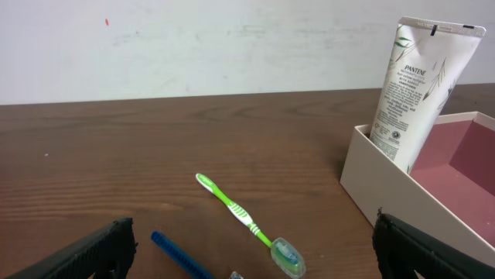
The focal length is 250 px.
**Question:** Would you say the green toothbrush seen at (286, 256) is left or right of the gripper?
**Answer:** right

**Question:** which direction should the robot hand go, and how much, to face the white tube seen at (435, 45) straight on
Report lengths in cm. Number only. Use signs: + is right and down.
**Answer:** 15.6, -5.2

